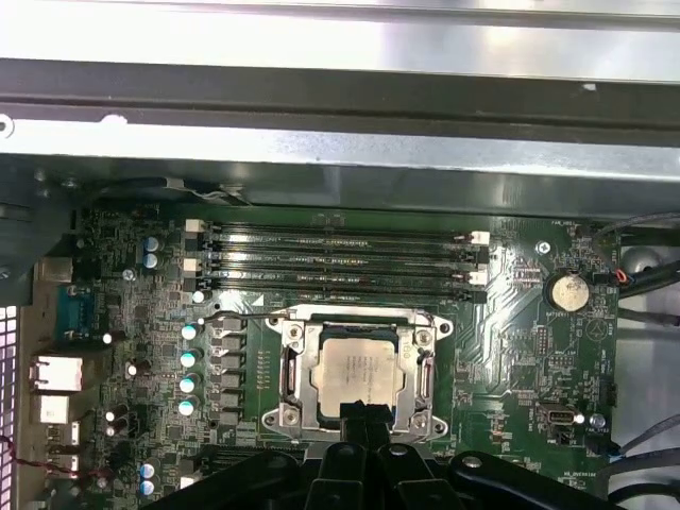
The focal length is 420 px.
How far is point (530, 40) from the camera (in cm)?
25.6
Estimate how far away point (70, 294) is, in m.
0.233
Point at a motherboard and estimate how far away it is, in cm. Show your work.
Location: (218, 332)
Endpoints: (41, 353), (613, 365)
Apparent span = √((613 - 41)² + (365 - 353)²) = 572 px
Physical span ≈ 30.9 cm
Depth = focal length × physical span / apparent span = 420 × 30.9 / 572 = 22.7 cm
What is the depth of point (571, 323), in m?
0.235
